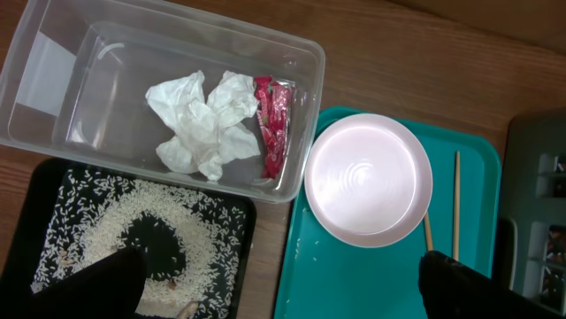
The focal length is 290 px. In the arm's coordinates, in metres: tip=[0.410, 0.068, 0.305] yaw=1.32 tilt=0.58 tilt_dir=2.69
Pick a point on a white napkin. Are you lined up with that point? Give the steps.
White napkin: pixel (210, 141)
Where the gripper would land: (253, 210)
Offset right in the image ≈ -0.057 m
Offset up in the image ≈ 0.088 m
Image right, in the arm's axes = (cos(yaw), sin(yaw)) = (cos(1.32), sin(1.32)) = (0.248, 0.969)
Image up, in the arm's axes = (-sin(yaw), cos(yaw)) = (-0.969, 0.248)
Move = offset right × image right + offset up × image up = -0.057 × (0.248, 0.969) + 0.088 × (-0.969, 0.248) = (-0.099, -0.033) m
Target = tip + move = (0.410, 0.068) + (-0.099, -0.033) = (0.311, 0.035) m
Distance to move = √((-0.099)² + (-0.033)²) = 0.104 m
Lined up (within 0.02 m)? 0.104 ≥ 0.02, so no
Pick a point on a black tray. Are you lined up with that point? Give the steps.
Black tray: pixel (22, 260)
Where the gripper would land: (253, 210)
Offset right in the image ≈ -0.283 m
Offset up in the image ≈ -0.062 m
Image right, in the arm's axes = (cos(yaw), sin(yaw)) = (cos(1.32), sin(1.32)) = (0.248, 0.969)
Image up, in the arm's axes = (-sin(yaw), cos(yaw)) = (-0.969, 0.248)
Move = offset right × image right + offset up × image up = -0.283 × (0.248, 0.969) + (-0.062) × (-0.969, 0.248) = (-0.010, -0.290) m
Target = tip + move = (0.410, 0.068) + (-0.010, -0.290) = (0.400, -0.222) m
Distance to move = √((-0.010)² + (-0.290)²) = 0.290 m
Lined up (within 0.02 m)? 0.290 ≥ 0.02, so no
